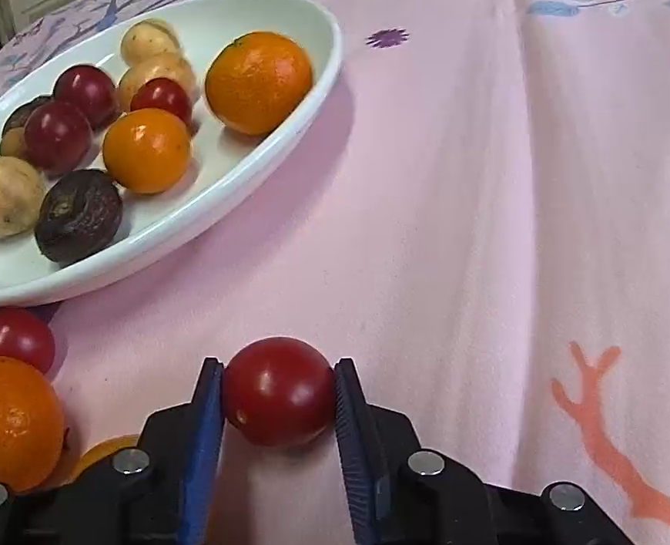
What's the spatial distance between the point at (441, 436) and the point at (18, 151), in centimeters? Approx. 25 cm.
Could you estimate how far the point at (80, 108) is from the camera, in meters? Approx. 0.23 m.
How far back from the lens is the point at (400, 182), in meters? Approx. 0.18 m.
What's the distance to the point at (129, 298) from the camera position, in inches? Approx. 7 in.
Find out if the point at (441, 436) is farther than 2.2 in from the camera Yep.
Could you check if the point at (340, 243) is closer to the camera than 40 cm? Yep.
